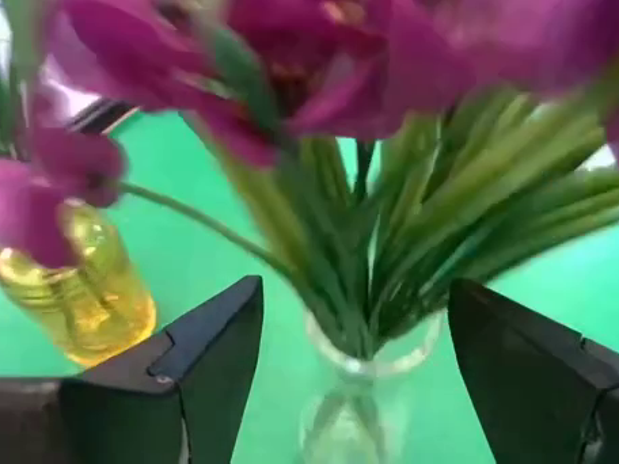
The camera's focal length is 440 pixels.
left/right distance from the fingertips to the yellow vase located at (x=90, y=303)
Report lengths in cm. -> Left by 13.0 centimetres.
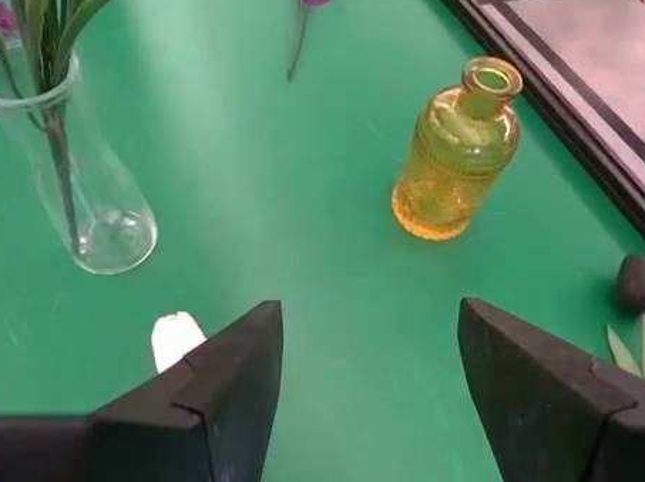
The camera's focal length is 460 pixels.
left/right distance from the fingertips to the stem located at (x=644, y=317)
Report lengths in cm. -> Right by 21.3 centimetres.
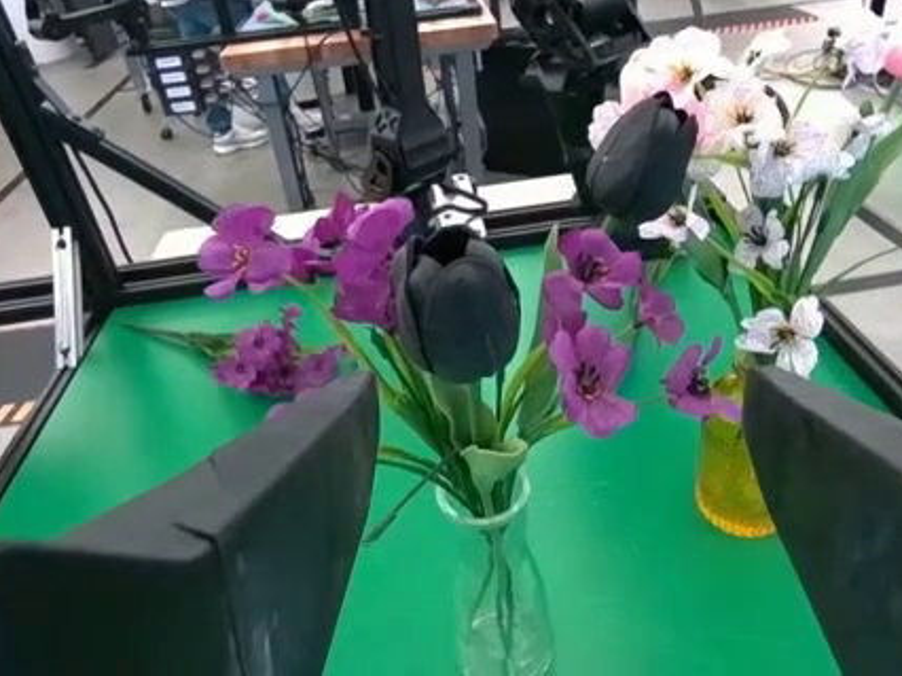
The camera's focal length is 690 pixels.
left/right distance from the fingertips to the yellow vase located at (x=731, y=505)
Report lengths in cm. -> Right by 15.2 centimetres.
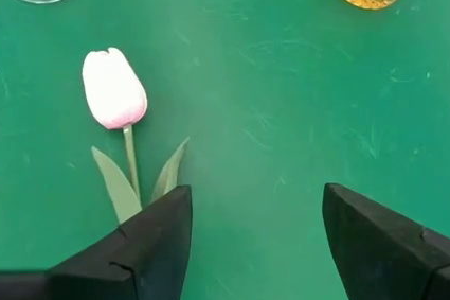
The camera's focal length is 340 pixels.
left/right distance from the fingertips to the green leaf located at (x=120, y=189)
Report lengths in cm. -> Left by 7.2 centimetres.
